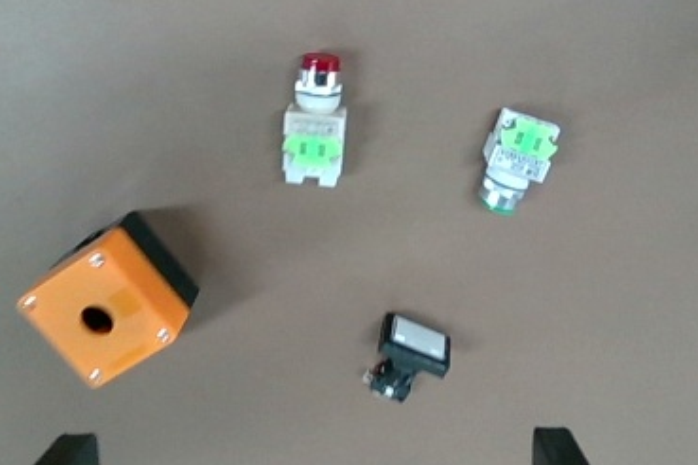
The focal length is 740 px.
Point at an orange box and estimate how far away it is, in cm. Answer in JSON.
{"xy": [116, 303], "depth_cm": 45.8}
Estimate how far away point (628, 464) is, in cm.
56.3
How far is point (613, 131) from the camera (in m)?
0.476
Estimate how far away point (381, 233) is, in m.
0.505
